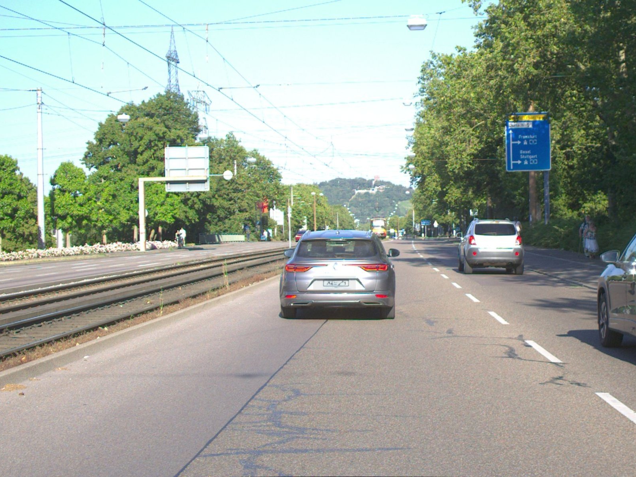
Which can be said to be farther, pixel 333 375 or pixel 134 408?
pixel 333 375

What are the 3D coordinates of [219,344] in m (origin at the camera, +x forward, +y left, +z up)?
(17.37, 1.26, -1.34)

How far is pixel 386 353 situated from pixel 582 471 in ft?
26.2

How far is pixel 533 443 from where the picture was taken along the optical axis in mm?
9617

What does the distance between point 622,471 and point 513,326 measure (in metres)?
12.7

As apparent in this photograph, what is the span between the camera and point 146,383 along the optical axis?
42.9ft

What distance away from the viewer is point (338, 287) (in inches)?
813

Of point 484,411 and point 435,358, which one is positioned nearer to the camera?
point 484,411

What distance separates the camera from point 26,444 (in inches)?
370

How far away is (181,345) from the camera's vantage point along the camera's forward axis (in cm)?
1723

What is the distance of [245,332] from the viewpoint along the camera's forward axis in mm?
19567

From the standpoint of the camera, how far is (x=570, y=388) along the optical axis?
1319 centimetres

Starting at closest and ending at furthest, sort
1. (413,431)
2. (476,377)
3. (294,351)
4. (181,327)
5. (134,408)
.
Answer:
(413,431) < (134,408) < (476,377) < (294,351) < (181,327)

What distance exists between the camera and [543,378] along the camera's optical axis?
14.0 metres

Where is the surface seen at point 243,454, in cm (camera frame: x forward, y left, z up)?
(899, 49, -141)

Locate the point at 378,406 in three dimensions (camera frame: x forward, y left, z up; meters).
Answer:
(11.47, -0.51, -1.41)

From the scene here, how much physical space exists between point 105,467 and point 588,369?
777 cm

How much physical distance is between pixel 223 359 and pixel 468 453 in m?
6.72

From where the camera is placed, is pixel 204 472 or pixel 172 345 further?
pixel 172 345

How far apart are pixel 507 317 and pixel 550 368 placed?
27.2ft

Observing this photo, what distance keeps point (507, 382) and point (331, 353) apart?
3.23 meters

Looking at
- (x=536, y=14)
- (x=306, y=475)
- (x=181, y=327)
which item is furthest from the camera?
(x=536, y=14)

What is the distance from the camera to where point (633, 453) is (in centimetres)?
935
